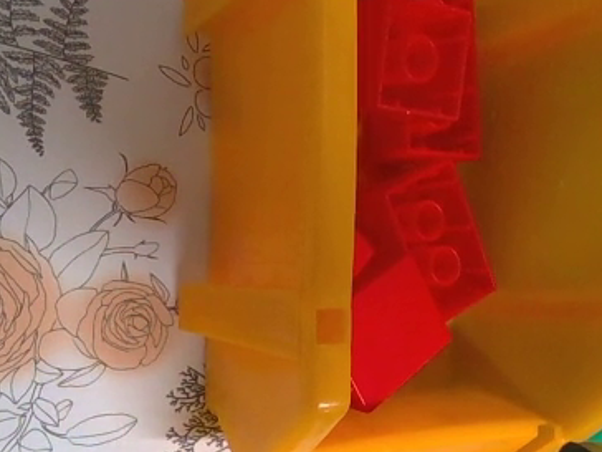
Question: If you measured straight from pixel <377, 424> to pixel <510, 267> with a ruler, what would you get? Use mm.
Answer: About 76 millimetres

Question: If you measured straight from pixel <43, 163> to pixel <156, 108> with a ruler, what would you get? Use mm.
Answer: About 39 millimetres

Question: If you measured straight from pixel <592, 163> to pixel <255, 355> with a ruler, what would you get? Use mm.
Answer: About 120 millimetres

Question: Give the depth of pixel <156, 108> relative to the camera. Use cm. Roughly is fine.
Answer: About 19 centimetres

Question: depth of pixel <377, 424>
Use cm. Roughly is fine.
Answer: About 19 centimetres

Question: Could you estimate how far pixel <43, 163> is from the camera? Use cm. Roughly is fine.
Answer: About 18 centimetres

